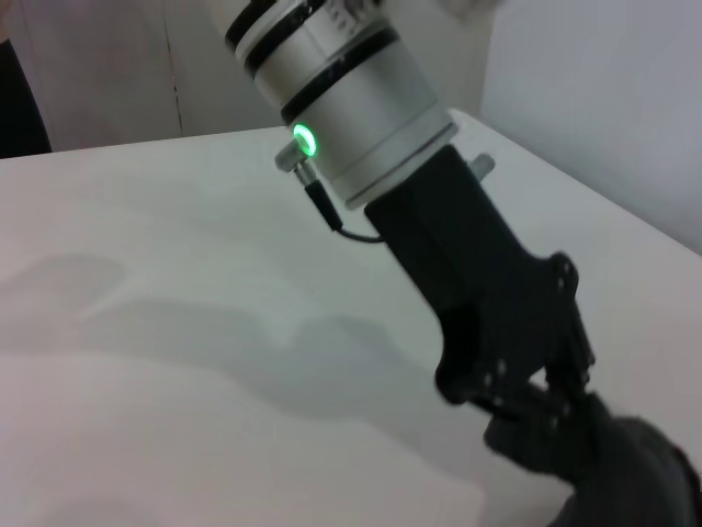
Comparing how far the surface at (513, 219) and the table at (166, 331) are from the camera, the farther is the surface at (513, 219).
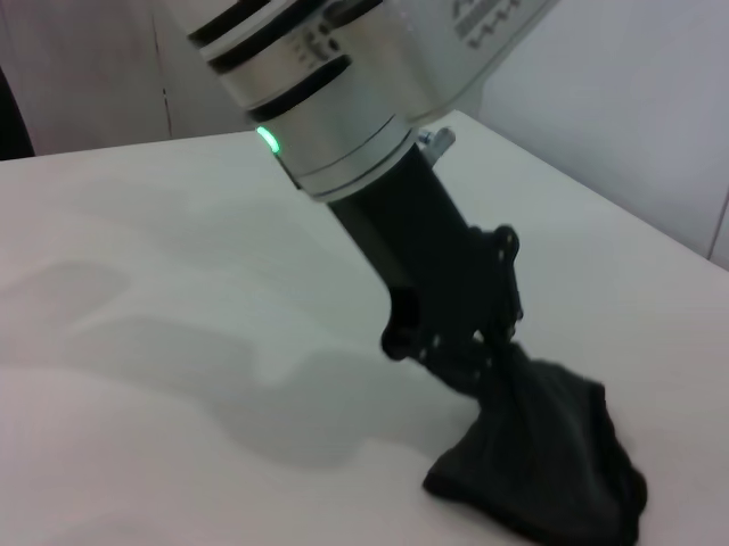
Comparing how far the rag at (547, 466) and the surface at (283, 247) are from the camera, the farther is the surface at (283, 247).
